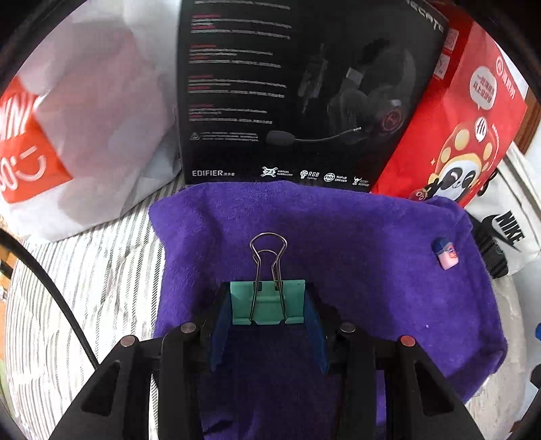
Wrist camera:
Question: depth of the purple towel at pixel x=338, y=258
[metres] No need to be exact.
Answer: The depth is 0.16 metres.

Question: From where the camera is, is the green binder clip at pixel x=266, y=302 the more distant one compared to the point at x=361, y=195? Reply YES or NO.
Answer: NO

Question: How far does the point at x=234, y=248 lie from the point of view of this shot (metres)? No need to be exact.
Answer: It's roughly 0.14 metres from the lens.

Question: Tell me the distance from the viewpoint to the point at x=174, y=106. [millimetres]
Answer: I'd say 132 millimetres.

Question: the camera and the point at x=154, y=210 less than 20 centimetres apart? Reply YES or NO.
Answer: YES

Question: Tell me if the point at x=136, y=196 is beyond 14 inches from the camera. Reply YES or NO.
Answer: NO

